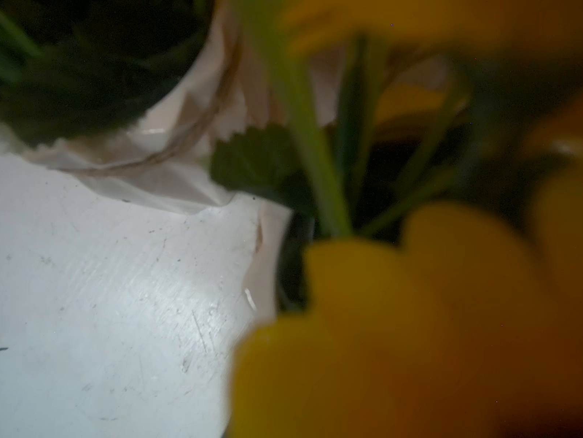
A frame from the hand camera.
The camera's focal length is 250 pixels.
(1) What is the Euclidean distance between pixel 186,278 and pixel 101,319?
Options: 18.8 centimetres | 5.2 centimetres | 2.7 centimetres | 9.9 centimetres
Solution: 5.2 centimetres
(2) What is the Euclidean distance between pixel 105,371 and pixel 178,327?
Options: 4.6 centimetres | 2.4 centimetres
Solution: 4.6 centimetres
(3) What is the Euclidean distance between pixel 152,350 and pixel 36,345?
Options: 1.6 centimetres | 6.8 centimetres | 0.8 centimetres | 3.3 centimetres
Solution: 6.8 centimetres
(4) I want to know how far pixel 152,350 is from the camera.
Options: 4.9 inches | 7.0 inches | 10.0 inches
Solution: 4.9 inches
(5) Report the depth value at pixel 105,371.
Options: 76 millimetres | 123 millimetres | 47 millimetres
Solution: 123 millimetres
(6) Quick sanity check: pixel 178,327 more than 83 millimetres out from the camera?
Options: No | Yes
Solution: Yes
